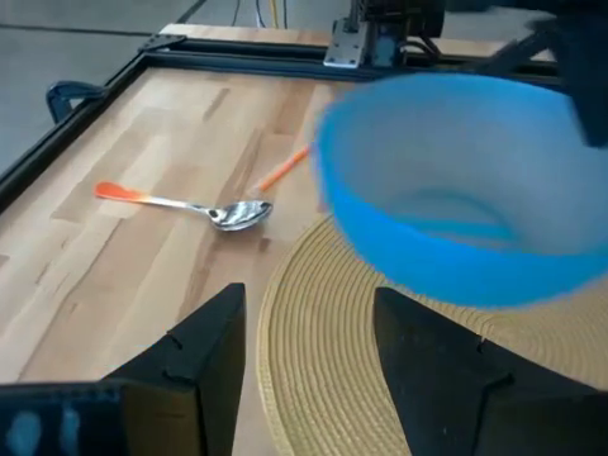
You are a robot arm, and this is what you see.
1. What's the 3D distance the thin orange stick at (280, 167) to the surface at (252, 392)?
9.9 inches
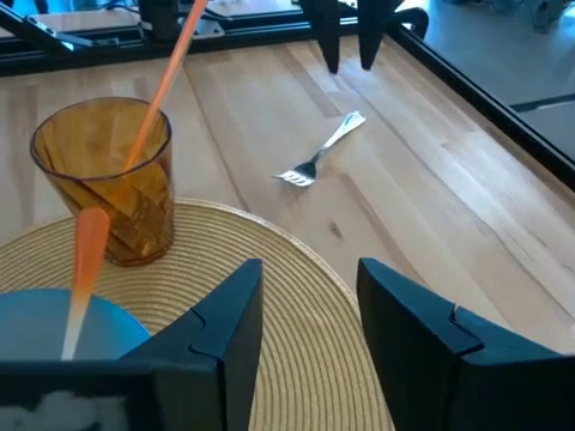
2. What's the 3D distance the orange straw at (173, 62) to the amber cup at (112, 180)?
3.6 inches
